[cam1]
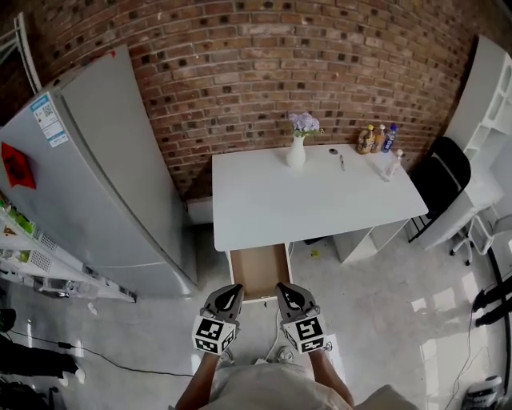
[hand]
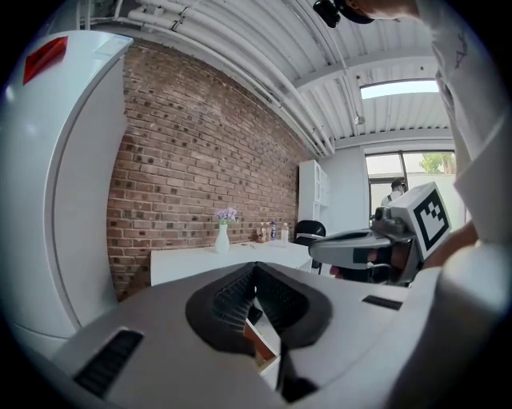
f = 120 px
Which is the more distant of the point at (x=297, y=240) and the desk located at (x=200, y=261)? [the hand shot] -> the point at (x=297, y=240)
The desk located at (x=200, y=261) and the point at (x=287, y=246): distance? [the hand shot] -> around 79.6 cm
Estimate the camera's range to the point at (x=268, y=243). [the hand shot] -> around 120.6 cm
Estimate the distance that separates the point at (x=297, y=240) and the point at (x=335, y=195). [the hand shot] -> around 168.5 cm
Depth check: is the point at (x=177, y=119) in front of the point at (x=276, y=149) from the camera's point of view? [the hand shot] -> yes
